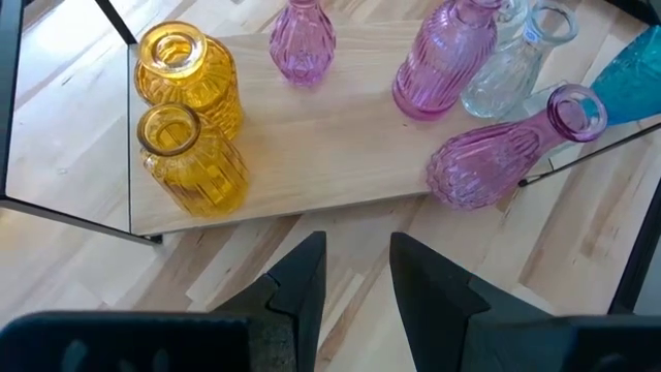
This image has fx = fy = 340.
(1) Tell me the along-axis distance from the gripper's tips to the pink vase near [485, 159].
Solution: Approximately 14.9 cm.
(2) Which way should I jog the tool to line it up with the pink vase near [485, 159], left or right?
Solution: Right.
